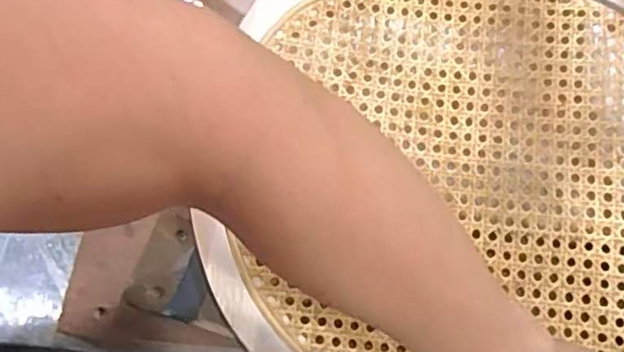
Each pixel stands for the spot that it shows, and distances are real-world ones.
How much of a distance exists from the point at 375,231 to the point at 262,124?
0.218ft

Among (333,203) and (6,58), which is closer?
(6,58)

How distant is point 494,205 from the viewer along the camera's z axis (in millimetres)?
491

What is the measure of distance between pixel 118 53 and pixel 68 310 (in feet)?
1.339

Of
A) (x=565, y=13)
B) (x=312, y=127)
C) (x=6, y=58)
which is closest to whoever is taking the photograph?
(x=6, y=58)

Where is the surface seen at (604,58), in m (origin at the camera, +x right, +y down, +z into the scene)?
(0.256, -0.103, 0.496)

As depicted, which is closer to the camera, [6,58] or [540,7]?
[6,58]

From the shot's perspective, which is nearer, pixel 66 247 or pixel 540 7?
pixel 540 7

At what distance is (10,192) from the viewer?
20.3 centimetres

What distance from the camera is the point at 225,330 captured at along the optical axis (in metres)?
0.518

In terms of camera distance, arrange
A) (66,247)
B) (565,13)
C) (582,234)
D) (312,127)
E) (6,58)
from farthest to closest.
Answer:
(66,247) → (565,13) → (582,234) → (312,127) → (6,58)

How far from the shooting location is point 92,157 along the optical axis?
207 mm

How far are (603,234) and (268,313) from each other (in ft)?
0.918

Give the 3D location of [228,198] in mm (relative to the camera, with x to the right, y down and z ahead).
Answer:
(-31, 9, 244)

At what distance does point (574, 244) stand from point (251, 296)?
0.265m

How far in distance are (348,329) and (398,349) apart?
43mm

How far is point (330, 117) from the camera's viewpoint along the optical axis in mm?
243

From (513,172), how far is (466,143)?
0.155ft

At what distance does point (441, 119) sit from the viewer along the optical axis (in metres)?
0.516

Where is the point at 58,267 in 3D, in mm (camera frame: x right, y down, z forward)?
(-227, 84, 594)

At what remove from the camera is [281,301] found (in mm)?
494

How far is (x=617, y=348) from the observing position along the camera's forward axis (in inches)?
17.57

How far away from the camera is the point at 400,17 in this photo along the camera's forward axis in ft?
1.791
